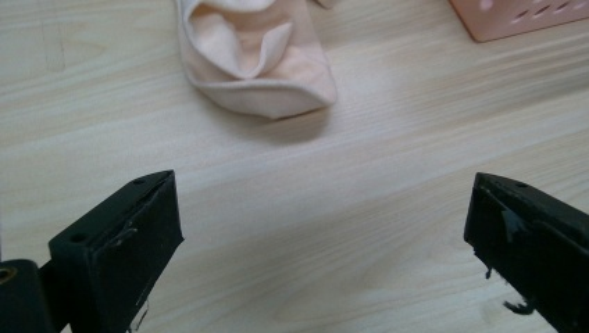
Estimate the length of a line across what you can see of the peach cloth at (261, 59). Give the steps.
Real size ~ 8.4 cm
Edges: (182, 59), (327, 59)
Size in pixels = 327 - 182 = 145 px
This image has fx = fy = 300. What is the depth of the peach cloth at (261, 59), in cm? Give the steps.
Distance = focal length * real size / size in pixels = 300 * 8.4 / 145 = 17.4 cm
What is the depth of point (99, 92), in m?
0.17
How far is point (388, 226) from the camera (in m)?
0.15
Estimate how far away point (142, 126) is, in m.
0.16
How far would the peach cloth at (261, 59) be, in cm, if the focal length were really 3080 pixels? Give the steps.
Distance = focal length * real size / size in pixels = 3080 * 8.4 / 145 = 178.4 cm
